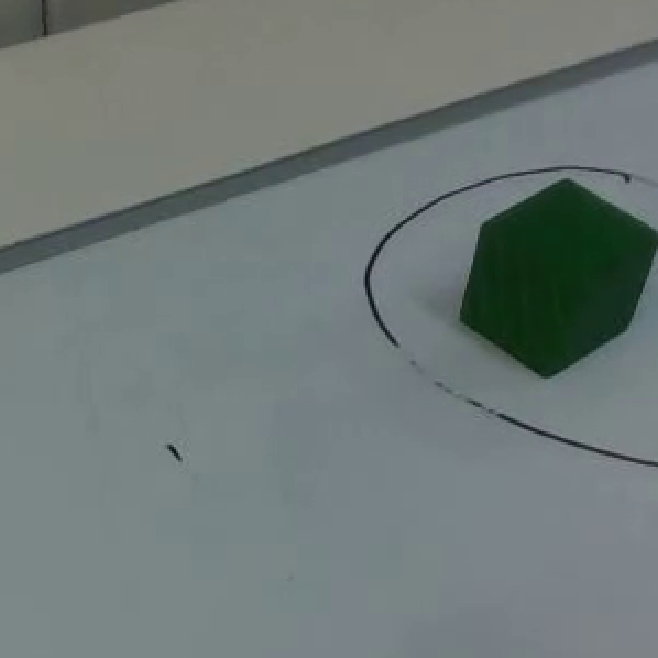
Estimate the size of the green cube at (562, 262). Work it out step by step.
Actual size ≈ 6.9 cm
Edges: (507, 353), (601, 199)
Size in pixels = √((601 - 507)² + (353 - 199)²) = 180 px
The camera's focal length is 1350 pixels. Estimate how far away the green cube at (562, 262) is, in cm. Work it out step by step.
Distance = focal length · actual size / size in pixels = 1350 · 6.9 / 180 = 51.8 cm
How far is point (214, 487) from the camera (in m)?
0.52
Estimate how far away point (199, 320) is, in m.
0.58
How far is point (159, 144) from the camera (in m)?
0.67
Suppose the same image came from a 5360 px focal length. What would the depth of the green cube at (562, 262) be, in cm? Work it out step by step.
Distance = focal length · actual size / size in pixels = 5360 · 6.9 / 180 = 205.5 cm
